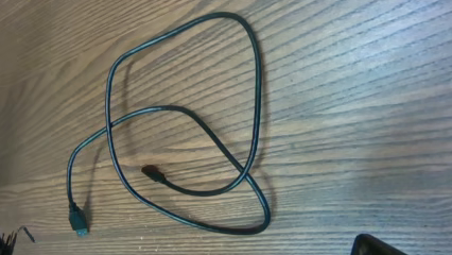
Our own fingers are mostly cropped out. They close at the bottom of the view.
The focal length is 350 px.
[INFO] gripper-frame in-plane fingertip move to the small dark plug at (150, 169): left by 3 centimetres, down by 11 centimetres
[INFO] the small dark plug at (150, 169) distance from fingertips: 24 centimetres
